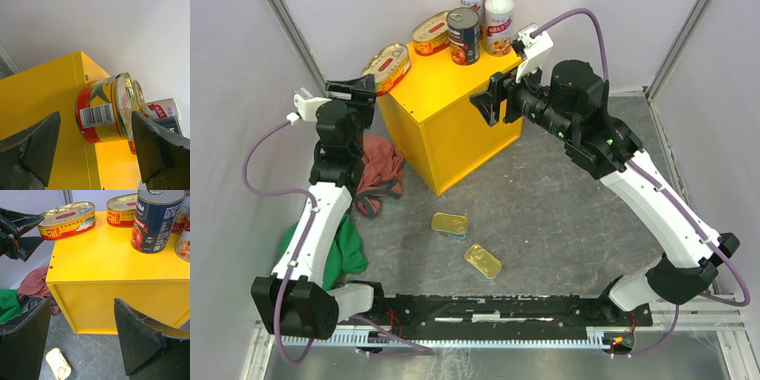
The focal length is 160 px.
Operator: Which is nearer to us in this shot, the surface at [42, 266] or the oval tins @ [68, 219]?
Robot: Of the two, the surface at [42, 266] and the oval tins @ [68, 219], the one nearest the camera is the oval tins @ [68, 219].
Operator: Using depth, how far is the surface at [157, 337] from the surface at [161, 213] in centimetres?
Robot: The distance separating the surface at [157, 337] and the surface at [161, 213] is roughly 24.6 cm.
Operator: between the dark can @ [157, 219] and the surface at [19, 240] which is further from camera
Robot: Depth comparison of the dark can @ [157, 219] and the surface at [19, 240]: the farther is the surface at [19, 240].
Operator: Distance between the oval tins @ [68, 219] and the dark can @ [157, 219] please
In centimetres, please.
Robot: The oval tins @ [68, 219] and the dark can @ [157, 219] are 19.1 cm apart.
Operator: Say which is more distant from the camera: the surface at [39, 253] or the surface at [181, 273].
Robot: Ranking the surface at [39, 253] and the surface at [181, 273] by depth, the farther comes out as the surface at [39, 253].
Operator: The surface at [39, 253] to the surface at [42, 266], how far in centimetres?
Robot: As the crow flies, the surface at [39, 253] to the surface at [42, 266] is 7.3 cm.
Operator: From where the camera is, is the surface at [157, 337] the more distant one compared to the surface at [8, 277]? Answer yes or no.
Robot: no
